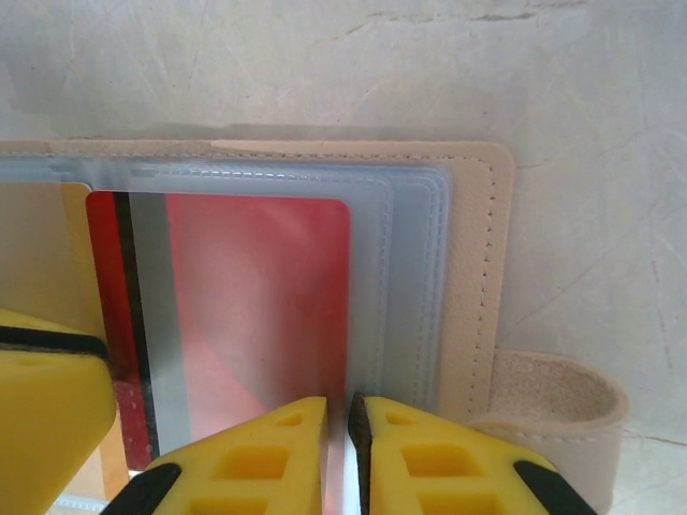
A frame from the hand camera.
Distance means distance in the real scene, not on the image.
<question>What distance is there between the point at column 553, row 27 and the point at column 361, row 415? Roughly is fine.</question>
<answer>about 3 inches</answer>
<question>Please tell me whether the point at column 553, row 27 or the point at column 125, row 87 is farther from the camera.</question>
<answer>the point at column 125, row 87</answer>
<question>What's the distance from my viewpoint to the point at column 629, row 89? Roughly is fine.</question>
<answer>about 3 inches</answer>
<question>I want to know how far the point at column 29, row 226 is from the point at column 629, row 89. Roughly is fine.</question>
<answer>about 5 inches</answer>
<question>how far away is the point at column 125, row 87 from the point at column 588, row 312
Roughly is fine.</question>
<answer>about 4 inches</answer>
<question>The point at column 578, row 245 is how far from the camera? Roughly is fine.</question>
<answer>about 3 inches</answer>
